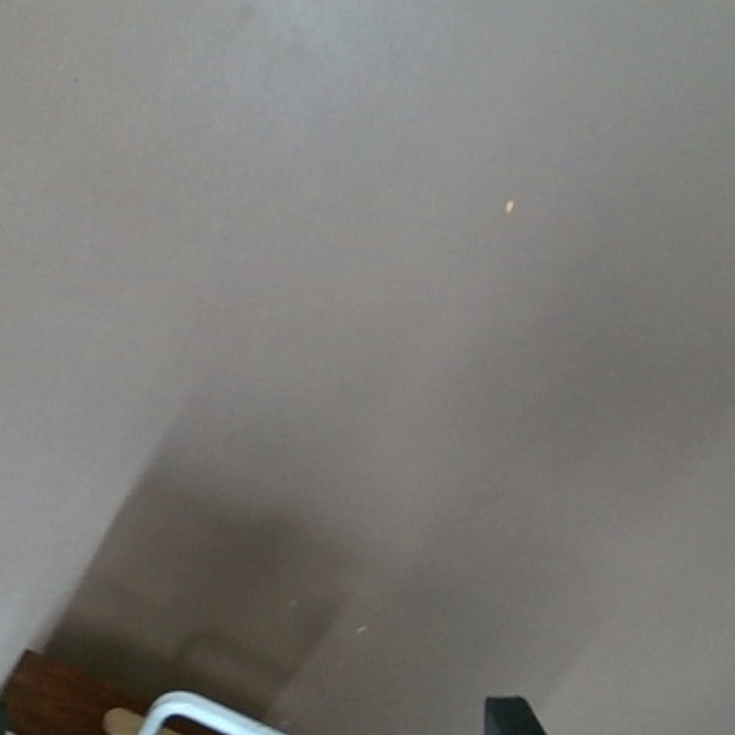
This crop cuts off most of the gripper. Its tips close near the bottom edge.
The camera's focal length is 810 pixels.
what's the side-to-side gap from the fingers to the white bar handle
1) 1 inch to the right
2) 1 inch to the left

2

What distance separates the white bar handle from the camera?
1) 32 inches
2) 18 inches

2

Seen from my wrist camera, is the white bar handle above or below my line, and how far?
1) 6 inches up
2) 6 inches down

2

